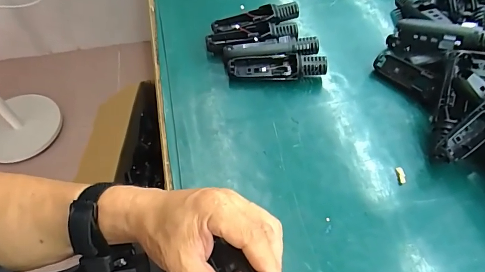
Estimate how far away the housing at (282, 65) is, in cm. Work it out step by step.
Endpoints: (226, 70), (327, 65)
Real span ≈ 12.8 cm
Span in pixels = √((327 − 226)² + (70 − 65)²) = 101 px
Focal length ≈ 360 px
Depth = focal length × real span ÷ span in pixels = 360 × 12.8 ÷ 101 = 45.6 cm
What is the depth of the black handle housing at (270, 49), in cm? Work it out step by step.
Endpoints: (223, 50), (319, 44)
Real span ≈ 12.5 cm
Span in pixels = √((319 − 223)² + (50 − 44)²) = 96 px
Depth = focal length × real span ÷ span in pixels = 360 × 12.5 ÷ 96 = 46.9 cm
